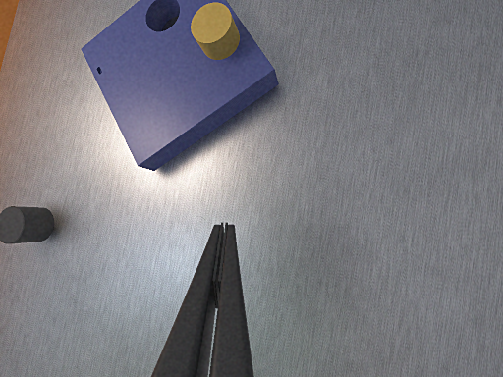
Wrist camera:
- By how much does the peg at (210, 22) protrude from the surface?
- Approx. 1.2 inches
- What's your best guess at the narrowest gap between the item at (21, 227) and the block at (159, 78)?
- Approx. 6.9 inches
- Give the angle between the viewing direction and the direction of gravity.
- Approx. 16°
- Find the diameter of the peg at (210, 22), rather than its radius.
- Approx. 1.9 inches
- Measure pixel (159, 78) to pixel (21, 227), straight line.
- Approx. 10.7 inches
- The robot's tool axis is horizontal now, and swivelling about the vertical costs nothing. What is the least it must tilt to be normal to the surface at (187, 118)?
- Approx. 90°
